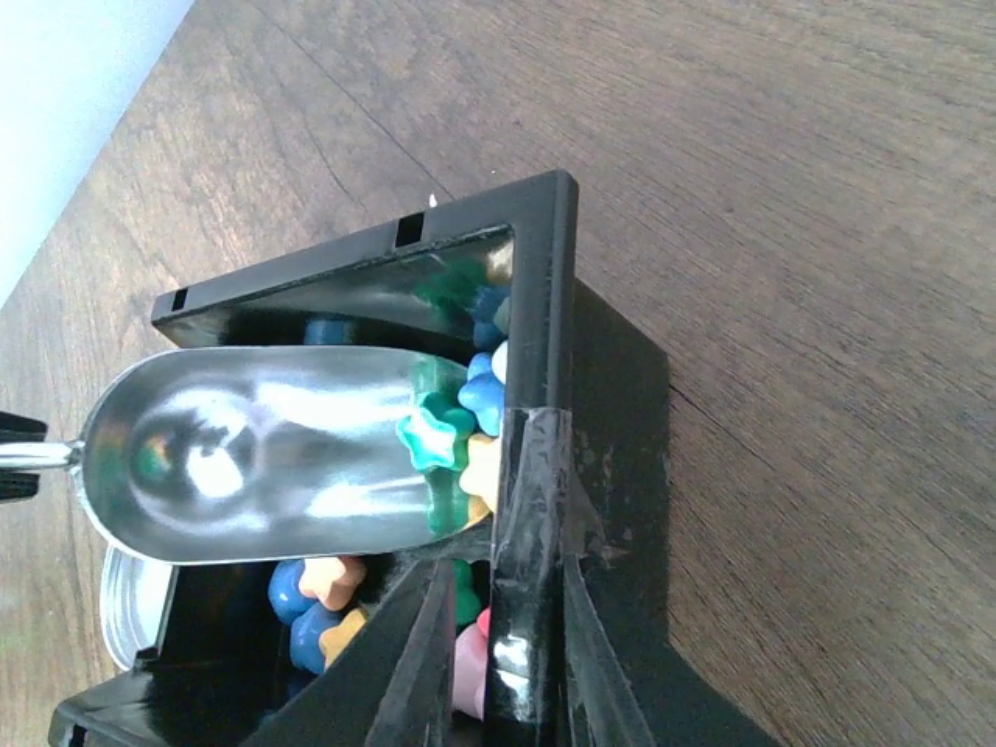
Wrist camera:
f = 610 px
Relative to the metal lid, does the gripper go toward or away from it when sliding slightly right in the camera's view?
Away from

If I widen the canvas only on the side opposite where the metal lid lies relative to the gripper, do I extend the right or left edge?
Right

